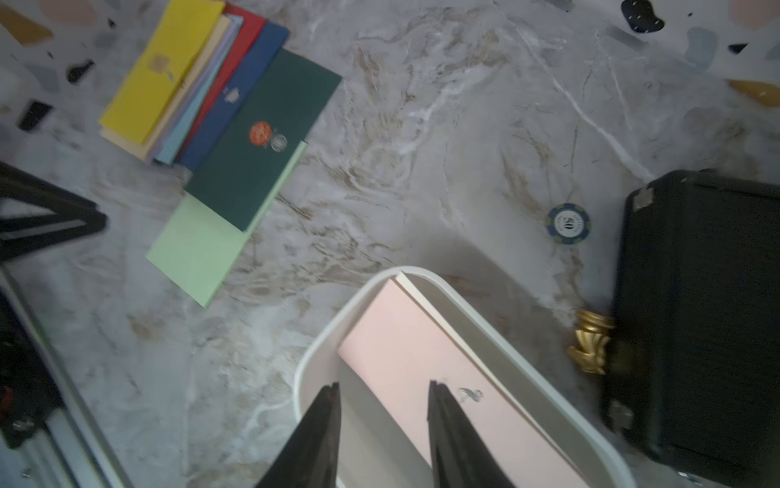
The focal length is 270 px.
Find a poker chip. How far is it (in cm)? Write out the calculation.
Location: (567, 222)
Edges: (549, 233), (587, 214)
Apparent size = √((587 - 549)² + (233 - 214)²) = 42 px
Real size ≈ 4.2 cm
Depth = focal length × real size / apparent size = 270 × 4.2 / 42 = 27.0 cm
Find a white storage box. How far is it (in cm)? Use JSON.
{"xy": [380, 461], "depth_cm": 26.6}
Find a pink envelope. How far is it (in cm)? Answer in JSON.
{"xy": [399, 351], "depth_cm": 22.8}
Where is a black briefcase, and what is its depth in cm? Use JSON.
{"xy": [692, 380], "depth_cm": 18.9}
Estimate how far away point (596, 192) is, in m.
0.280
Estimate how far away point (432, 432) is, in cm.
8.8
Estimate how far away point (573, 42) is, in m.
0.313
